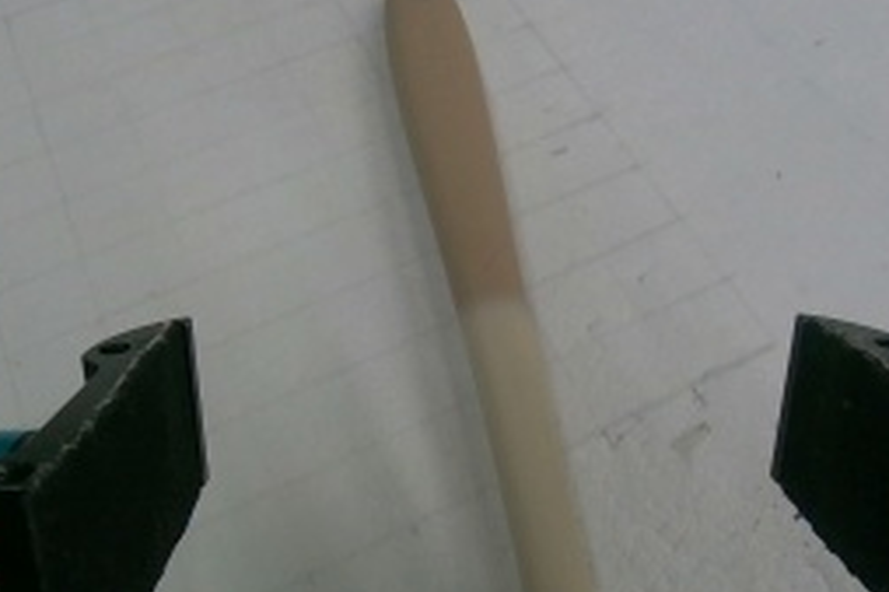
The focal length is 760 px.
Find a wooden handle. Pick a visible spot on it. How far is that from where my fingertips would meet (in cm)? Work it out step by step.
Where the fingertips would meet: at (469, 376), depth: about 11.2 cm
Wooden handle: at (432, 57), depth: about 20.5 cm
Forward = object depth - fingertip depth = 20.5 - 11.2 = 9.3 cm
Right of the fingertips: about -0.3 cm
Down from the fingertips: about -8.0 cm
Total distance = sqrt(forward^2 + right^2 + down^2) = sqrt(9.3^2 + (-0.3)^2 + (-8.0)^2) = 12.3 cm
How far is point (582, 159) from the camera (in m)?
0.203
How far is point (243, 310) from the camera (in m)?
0.186
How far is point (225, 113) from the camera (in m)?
0.214
